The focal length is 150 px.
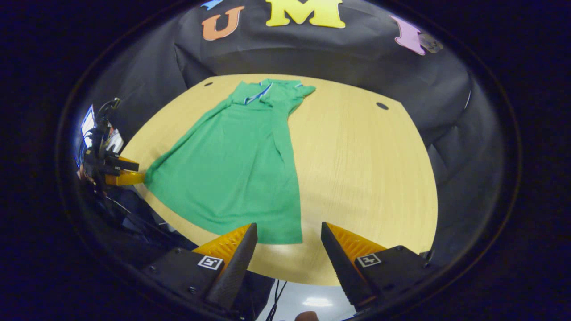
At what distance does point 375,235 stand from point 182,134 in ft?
1.716

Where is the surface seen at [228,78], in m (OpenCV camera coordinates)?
(-0.320, -0.543, 0.614)

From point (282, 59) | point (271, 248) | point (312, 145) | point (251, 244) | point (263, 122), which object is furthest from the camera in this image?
point (282, 59)

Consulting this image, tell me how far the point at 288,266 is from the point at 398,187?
0.259m

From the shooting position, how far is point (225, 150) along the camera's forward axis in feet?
0.929

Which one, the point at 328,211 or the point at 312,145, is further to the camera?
the point at 312,145

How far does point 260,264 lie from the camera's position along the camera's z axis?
0.515 feet

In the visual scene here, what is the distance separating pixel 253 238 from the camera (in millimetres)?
125

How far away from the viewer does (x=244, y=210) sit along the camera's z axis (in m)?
0.212

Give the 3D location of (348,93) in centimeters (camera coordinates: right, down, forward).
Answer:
(24.6, -31.4, 46.3)

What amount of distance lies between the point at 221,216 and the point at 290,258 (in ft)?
0.429

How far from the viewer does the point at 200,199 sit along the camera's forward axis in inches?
8.54

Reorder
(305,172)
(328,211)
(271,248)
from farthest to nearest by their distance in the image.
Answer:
(305,172) → (328,211) → (271,248)

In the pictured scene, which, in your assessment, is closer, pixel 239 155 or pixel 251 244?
pixel 251 244

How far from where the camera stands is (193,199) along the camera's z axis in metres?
0.215

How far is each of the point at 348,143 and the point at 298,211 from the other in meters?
0.197

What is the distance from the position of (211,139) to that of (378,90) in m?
0.727

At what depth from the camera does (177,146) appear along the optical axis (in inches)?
11.30

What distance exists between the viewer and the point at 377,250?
71 millimetres

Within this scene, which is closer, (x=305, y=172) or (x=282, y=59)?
(x=305, y=172)

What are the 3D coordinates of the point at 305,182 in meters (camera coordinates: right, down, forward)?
(0.034, 0.036, 0.240)

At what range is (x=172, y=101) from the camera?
504 mm

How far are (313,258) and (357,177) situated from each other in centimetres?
17.5
